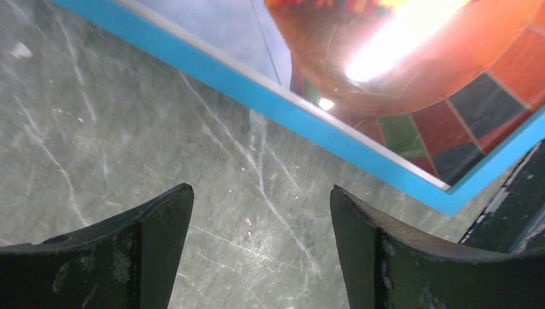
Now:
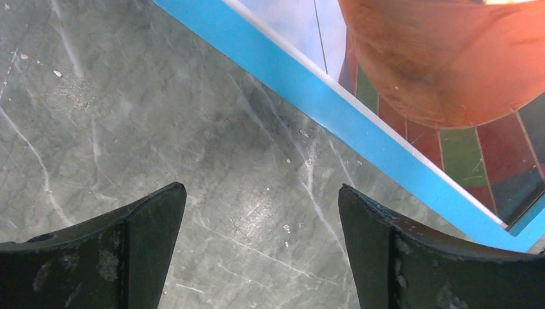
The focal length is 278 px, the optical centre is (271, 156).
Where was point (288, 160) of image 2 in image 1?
[243, 168]
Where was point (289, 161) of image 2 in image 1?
[244, 169]
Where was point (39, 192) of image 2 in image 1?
[66, 202]
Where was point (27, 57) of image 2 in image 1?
[62, 111]
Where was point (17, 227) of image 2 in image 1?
[50, 229]
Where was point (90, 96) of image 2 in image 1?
[101, 133]
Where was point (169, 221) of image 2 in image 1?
on the gripper
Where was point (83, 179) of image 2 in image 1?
[97, 191]
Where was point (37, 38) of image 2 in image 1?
[69, 99]
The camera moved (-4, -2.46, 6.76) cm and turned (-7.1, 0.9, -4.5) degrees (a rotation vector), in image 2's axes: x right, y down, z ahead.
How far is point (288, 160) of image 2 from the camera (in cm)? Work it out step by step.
Same point in image 1: (243, 168)
Lens distortion: small
Without the rotation = (243, 168) rotated by (7.1, -0.9, 4.5) degrees = (239, 131)
Disparity in x = 239 − 288 = -49 px
Pixels from centre = 239 − 271 = -32 px
Depth = (focal length × move right − pixels from centre × move ahead) ÷ disparity = (278 × (-4) − (-32) × 6.76) ÷ (-49) = (-1112 − (-216.32)) ÷ (-49) = -895.68 ÷ (-49) = 18.3 cm
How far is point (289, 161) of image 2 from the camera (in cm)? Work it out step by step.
Same point in image 1: (244, 169)
Lens distortion: small
Without the rotation = (244, 169) rotated by (7.1, -0.9, 4.5) degrees = (240, 132)
Disparity in x = 240 − 289 = -49 px
Pixels from centre = 240 − 271 = -31 px
Depth = (focal length × move right − pixels from centre × move ahead) ÷ disparity = (278 × (-4) − (-31) × 6.76) ÷ (-49) = (-1112 − (-209.56)) ÷ (-49) = -902.44 ÷ (-49) = 18.4 cm
